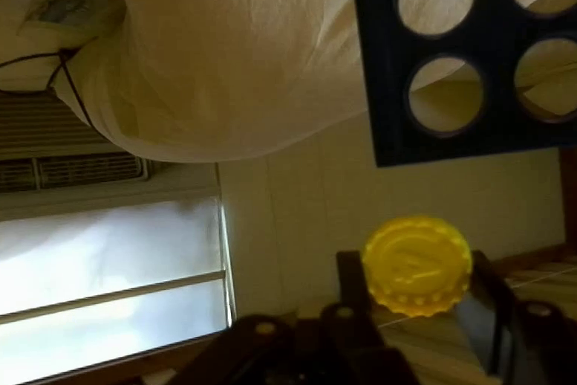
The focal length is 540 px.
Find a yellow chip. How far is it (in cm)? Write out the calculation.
Location: (416, 257)
Edge pixels: (417, 216), (417, 315)
Size in pixels = 315 - 216 = 99 px
Physical size ≈ 3.0 cm
Depth = focal length * physical size / size in pixels = 540 * 3.0 / 99 = 16.4 cm
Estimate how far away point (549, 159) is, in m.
1.86
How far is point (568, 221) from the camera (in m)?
1.91
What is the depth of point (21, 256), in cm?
110.3
